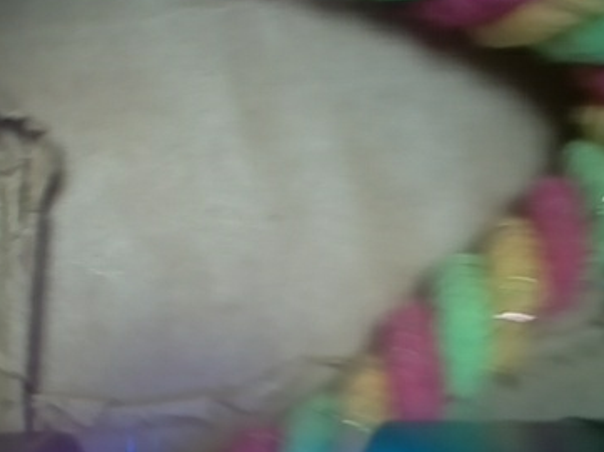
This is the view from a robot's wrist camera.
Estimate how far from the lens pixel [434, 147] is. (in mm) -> around 98 mm
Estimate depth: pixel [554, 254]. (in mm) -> around 90 mm
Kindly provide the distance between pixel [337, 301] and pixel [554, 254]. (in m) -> around 0.034 m
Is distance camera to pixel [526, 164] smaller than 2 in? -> no
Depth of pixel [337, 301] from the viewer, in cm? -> around 8.8 cm
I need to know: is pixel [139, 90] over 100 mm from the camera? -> no
